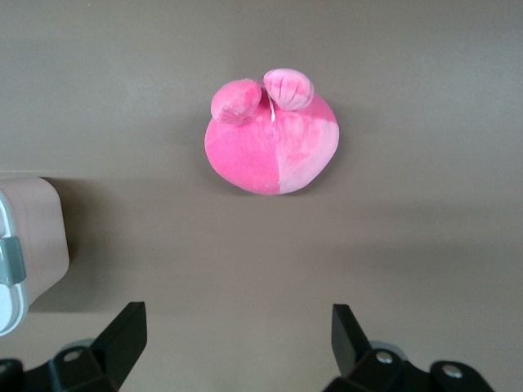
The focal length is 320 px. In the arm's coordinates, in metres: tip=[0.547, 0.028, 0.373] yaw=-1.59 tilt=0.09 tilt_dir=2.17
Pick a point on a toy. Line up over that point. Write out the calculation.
Toy: pixel (273, 132)
Where the gripper would land: (271, 195)
Offset right in the image ≈ 0.008 m
Offset up in the image ≈ 0.098 m
Image right, in the arm's axes = (cos(yaw), sin(yaw)) = (cos(-1.59), sin(-1.59)) = (-0.019, -1.000)
Image up, in the arm's axes = (-sin(yaw), cos(yaw)) = (1.000, -0.019)
Move = offset right × image right + offset up × image up = 0.008 × (-0.019, -1.000) + 0.098 × (1.000, -0.019) = (0.098, -0.010) m
New position = tip + move = (0.547, 0.028) + (0.098, -0.010) = (0.645, 0.018) m
Length of the move = √(0.098² + (-0.010)²) = 0.099 m
Lined up before moving (within 0.02 m)? 0.099 ≥ 0.02, so no
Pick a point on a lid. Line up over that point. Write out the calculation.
Lid: pixel (13, 296)
Where the gripper would land: (271, 195)
Offset right in the image ≈ -0.348 m
Offset up in the image ≈ -0.116 m
Image right, in the arm's axes = (cos(yaw), sin(yaw)) = (cos(-1.59), sin(-1.59)) = (-0.019, -1.000)
Image up, in the arm's axes = (-sin(yaw), cos(yaw)) = (1.000, -0.019)
Move = offset right × image right + offset up × image up = -0.348 × (-0.019, -1.000) + (-0.116) × (1.000, -0.019) = (-0.109, 0.350) m
New position = tip + move = (0.547, 0.028) + (-0.109, 0.350) = (0.438, 0.378) m
Length of the move = √((-0.109)² + 0.350²) = 0.367 m
Lined up before moving (within 0.02 m)? 0.367 ≥ 0.02, so no
